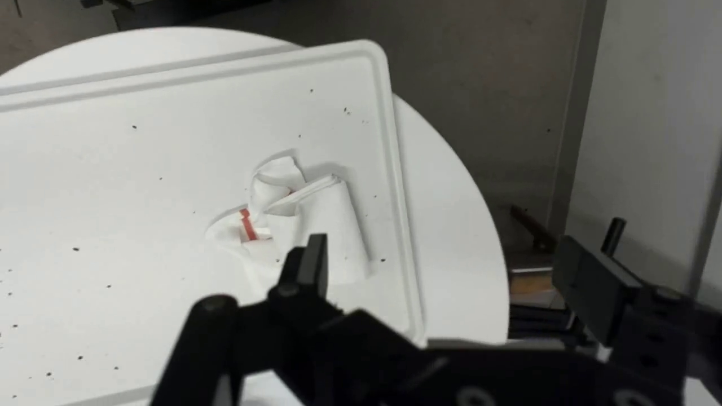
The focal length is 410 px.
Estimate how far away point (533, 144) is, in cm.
139.8
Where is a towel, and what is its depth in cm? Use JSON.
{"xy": [296, 209], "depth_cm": 57.2}
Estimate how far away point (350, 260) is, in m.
0.591
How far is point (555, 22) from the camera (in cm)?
131.0
